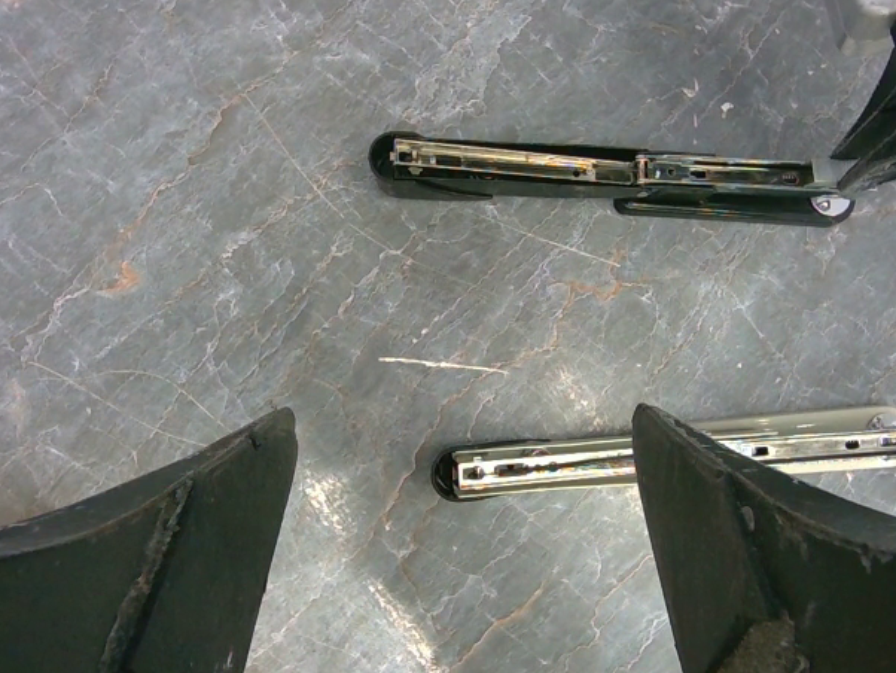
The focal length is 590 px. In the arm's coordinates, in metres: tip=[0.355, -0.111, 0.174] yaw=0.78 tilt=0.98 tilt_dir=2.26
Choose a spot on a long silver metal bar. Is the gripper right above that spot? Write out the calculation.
Long silver metal bar: at (856, 438)
Where the gripper would land: (425, 416)
Offset right in the image ~ 0.236 m
Offset up in the image ~ -0.015 m
Image right, in the arm's axes = (cos(yaw), sin(yaw)) = (cos(0.78), sin(0.78)) = (0.711, 0.703)
Image up, in the arm's axes = (-sin(yaw), cos(yaw)) = (-0.703, 0.711)
Move = offset right * image right + offset up * image up = 0.236 * (0.711, 0.703) + (-0.015) * (-0.703, 0.711) = (0.178, 0.155) m
Target = tip + move = (0.355, -0.111) + (0.178, 0.155) = (0.533, 0.044) m
Length of the move = sqrt(0.178**2 + 0.155**2) = 0.236 m
Lined up (within 0.02 m)? 0.236 >= 0.02, so no
